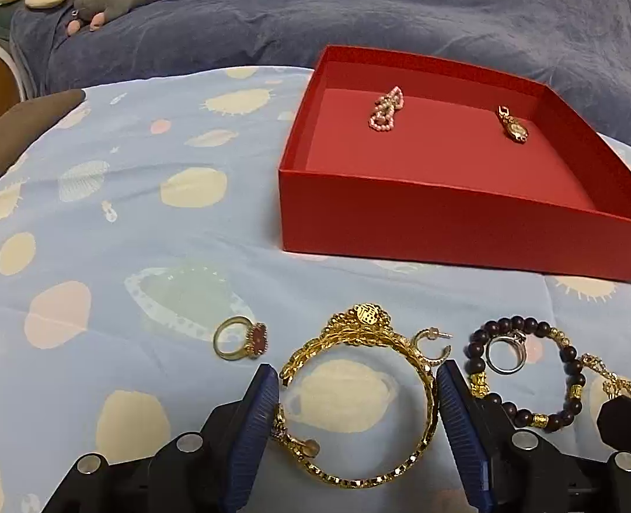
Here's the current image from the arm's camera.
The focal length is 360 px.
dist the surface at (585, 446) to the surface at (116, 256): 25.9 cm
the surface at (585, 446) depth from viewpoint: 11.2 cm
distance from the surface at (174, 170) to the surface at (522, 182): 25.9 cm
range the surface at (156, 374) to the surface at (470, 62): 83.7 cm
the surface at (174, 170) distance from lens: 23.8 cm
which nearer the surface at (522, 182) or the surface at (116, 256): The surface at (116, 256)
